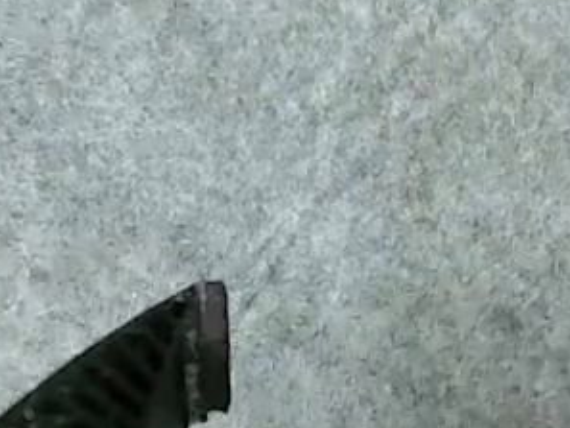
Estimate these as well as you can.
[request] How far off is pixel (365, 327) from whoever took this picture?
(A) 21 centimetres (B) 10 centimetres
[reply] (A) 21 centimetres
[request] Between pixel (14, 45) and pixel (91, 419), what's closest to the camera?
(A) pixel (91, 419) (B) pixel (14, 45)
[reply] (A) pixel (91, 419)
[request] How much distance lies between pixel (547, 344) and pixel (14, 45), point to point?
(A) 14 centimetres (B) 26 centimetres
[reply] (A) 14 centimetres
[request] Checking: how far is pixel (365, 327) from pixel (60, 283)?
(A) 3 centimetres (B) 2 centimetres (C) 7 centimetres
[reply] (C) 7 centimetres
[request] Report the depth value at pixel (146, 4).
(A) 20 centimetres (B) 31 centimetres
[reply] (A) 20 centimetres
[request] what's the real distance pixel (146, 4) to pixel (91, 419)
(A) 25 centimetres (B) 13 centimetres
[reply] (B) 13 centimetres
[request] what depth is pixel (60, 283) at
(A) 6 centimetres (B) 11 centimetres (C) 20 centimetres
[reply] (C) 20 centimetres
[request] I want to know how far pixel (547, 344) is from the camera.
(A) 21 centimetres (B) 11 centimetres
[reply] (A) 21 centimetres
